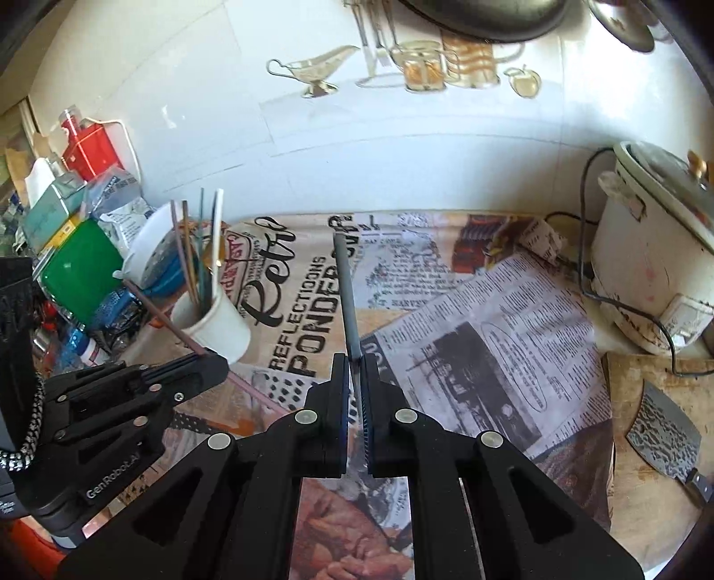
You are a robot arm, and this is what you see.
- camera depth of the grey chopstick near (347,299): 13.9 cm
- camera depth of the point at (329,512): 21.5 cm
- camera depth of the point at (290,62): 27.5 cm
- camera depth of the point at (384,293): 38.8 cm
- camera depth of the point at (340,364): 10.9 cm
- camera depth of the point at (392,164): 37.9 cm
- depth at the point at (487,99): 26.0 cm
